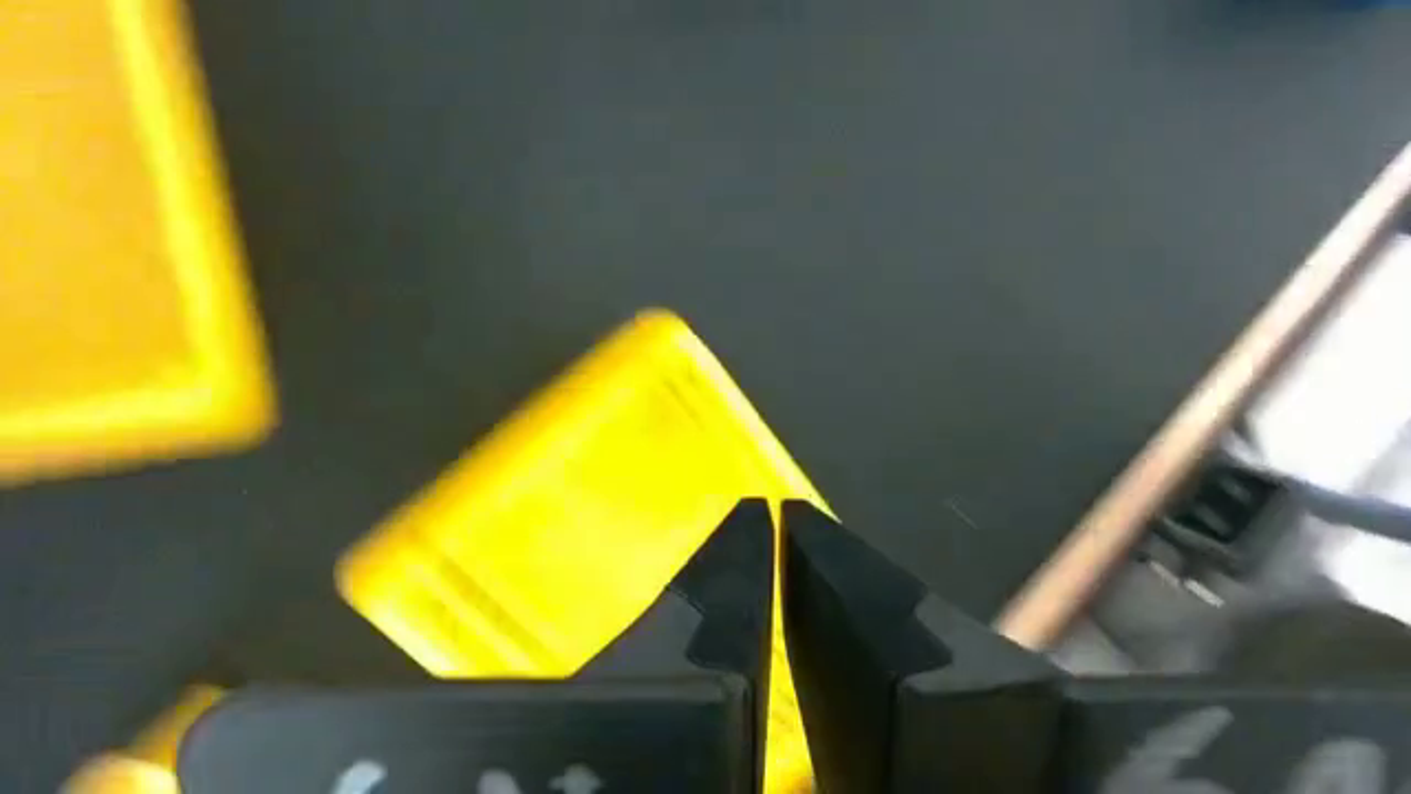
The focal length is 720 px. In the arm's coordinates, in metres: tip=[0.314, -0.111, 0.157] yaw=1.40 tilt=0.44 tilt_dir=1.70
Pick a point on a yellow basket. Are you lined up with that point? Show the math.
Yellow basket: pixel (135, 384)
Where the gripper would land: (560, 368)
Gap right in the picture: about -0.123 m
Gap up in the picture: about 0.003 m
Picture right, in the arm's axes = (cos(yaw), sin(yaw)) = (cos(1.40), sin(1.40)) = (0.170, 0.985)
Picture up, in the arm's axes = (-sin(yaw), cos(yaw)) = (-0.985, 0.170)
Move = gap right * picture right + gap up * picture up = -0.123 * (0.170, 0.985) + 0.003 * (-0.985, 0.170) = (-0.024, -0.121) m
New position = tip + move = (0.314, -0.111) + (-0.024, -0.121) = (0.290, -0.232) m
Length of the move = sqrt((-0.024)^2 + (-0.121)^2) = 0.123 m
Lined up (within 0.02 m)? 0.123 >= 0.02, so no
